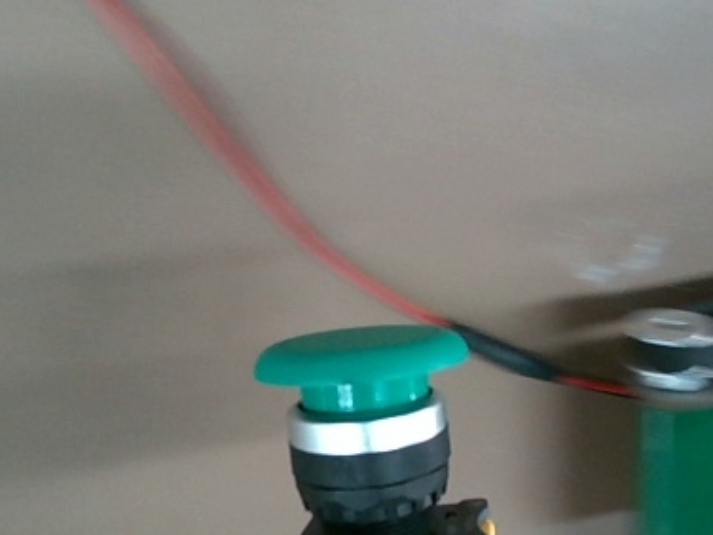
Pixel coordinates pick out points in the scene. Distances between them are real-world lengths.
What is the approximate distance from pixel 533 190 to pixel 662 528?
0.140 meters

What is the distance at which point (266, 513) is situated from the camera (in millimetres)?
321

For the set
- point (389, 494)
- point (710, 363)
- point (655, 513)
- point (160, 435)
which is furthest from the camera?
point (160, 435)

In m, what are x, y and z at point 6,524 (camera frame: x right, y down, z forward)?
(-0.142, 0.106, 0.310)

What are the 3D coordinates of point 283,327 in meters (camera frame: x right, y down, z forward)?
(-0.028, 0.024, 0.294)

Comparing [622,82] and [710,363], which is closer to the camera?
[710,363]

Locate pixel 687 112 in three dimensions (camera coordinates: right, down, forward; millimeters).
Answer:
(131, -61, 282)

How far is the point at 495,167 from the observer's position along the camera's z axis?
0.926 ft

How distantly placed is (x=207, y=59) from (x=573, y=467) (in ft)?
0.762

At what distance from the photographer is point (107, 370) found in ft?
0.962

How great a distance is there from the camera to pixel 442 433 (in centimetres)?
13.7

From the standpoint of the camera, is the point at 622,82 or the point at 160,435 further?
the point at 160,435

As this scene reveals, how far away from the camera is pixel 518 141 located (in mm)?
280

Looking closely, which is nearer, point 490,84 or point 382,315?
point 490,84

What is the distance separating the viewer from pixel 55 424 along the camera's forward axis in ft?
0.978

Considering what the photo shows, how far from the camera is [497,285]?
298 mm

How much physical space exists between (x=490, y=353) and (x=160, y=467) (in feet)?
0.474

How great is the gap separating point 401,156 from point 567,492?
0.178m

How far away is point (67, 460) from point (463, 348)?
8.60 inches

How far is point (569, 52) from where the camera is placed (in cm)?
27.1

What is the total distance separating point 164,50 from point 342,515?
185mm

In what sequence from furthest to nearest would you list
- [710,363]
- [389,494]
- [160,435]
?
1. [160,435]
2. [710,363]
3. [389,494]

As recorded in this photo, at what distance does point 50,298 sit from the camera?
28.2 centimetres
